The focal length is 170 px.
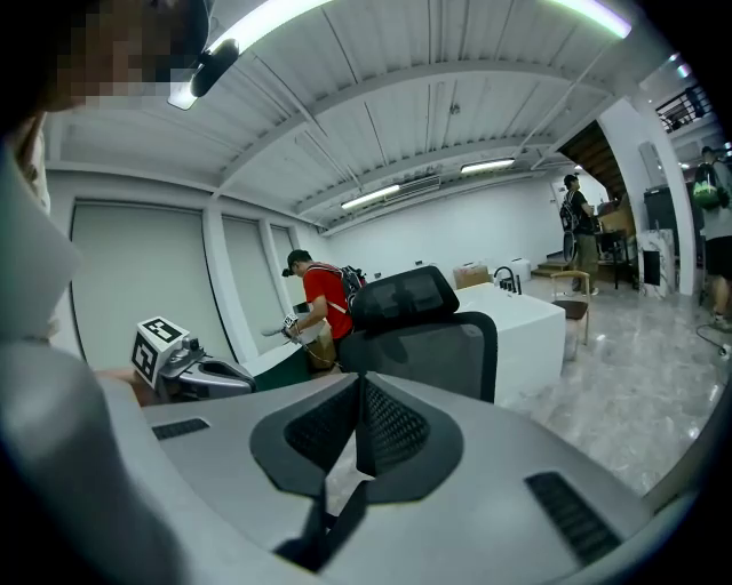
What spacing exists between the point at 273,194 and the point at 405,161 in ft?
7.670

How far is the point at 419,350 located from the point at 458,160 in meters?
3.874

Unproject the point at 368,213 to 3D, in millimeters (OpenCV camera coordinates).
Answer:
(14, -1839, 4002)

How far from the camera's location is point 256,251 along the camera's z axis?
2555mm

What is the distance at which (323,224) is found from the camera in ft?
13.674

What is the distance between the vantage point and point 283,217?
3.093 metres

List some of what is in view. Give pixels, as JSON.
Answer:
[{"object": "red shirt", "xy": [326, 281]}]

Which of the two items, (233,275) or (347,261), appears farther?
(347,261)

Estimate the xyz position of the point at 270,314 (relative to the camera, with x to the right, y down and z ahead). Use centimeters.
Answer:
(-156.7, 41.5, 255.3)

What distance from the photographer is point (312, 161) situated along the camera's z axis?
2.101m

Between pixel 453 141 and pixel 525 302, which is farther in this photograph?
pixel 453 141

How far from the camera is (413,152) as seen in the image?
242.6 cm

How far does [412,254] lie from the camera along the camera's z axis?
164.41 inches

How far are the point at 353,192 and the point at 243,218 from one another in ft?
6.898

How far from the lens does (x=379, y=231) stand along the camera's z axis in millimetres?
4274

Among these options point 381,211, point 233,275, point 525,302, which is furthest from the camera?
point 381,211

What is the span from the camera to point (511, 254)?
359.1 centimetres

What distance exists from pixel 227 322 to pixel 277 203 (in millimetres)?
2175
